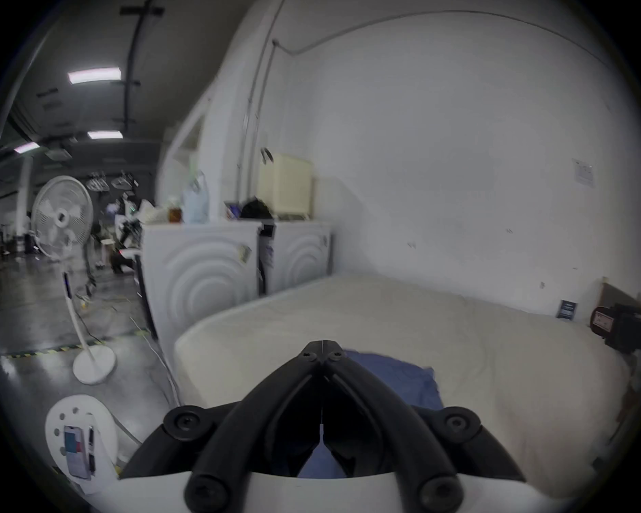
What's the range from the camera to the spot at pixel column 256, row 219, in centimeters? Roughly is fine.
117 centimeters, roughly.
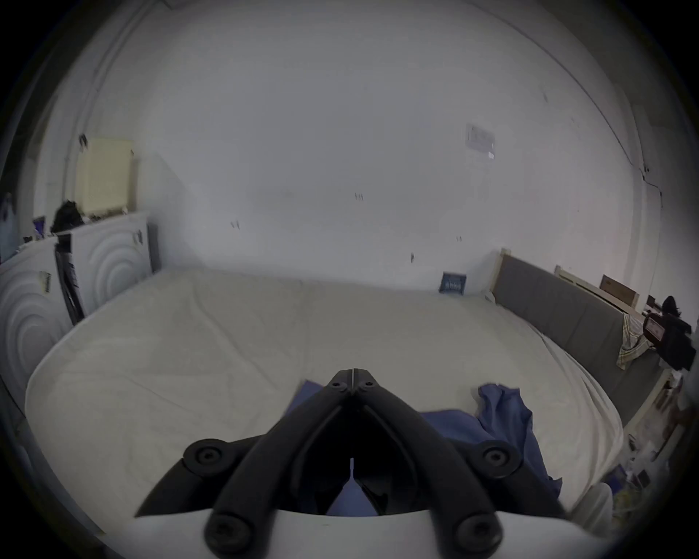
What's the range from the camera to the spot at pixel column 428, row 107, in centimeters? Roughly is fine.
82 centimeters, roughly.
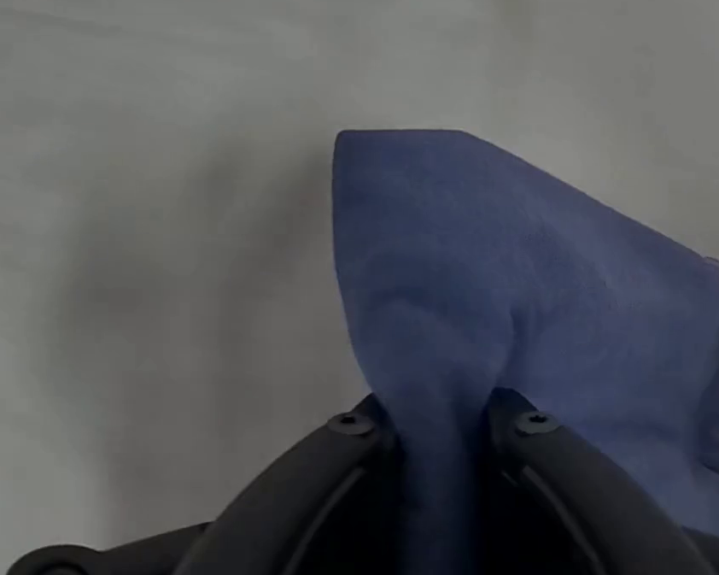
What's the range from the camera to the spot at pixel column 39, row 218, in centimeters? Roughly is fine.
18 centimeters, roughly.
